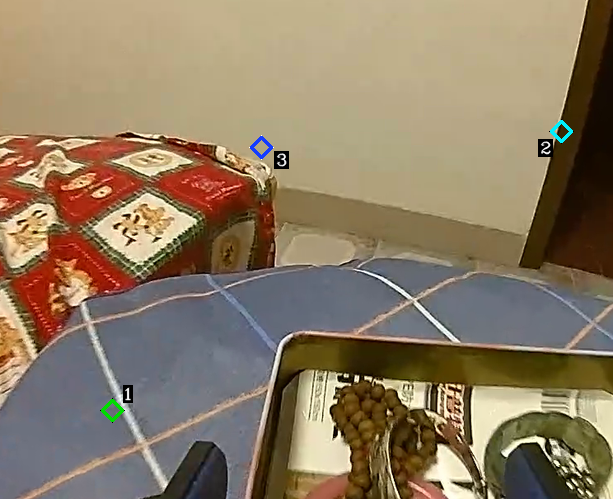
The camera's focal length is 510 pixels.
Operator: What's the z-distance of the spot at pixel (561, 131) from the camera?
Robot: 1187 millimeters.
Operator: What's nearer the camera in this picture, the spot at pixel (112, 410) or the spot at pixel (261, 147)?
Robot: The spot at pixel (112, 410).
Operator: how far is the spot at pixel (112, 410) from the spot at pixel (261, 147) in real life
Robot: 1288 millimeters.
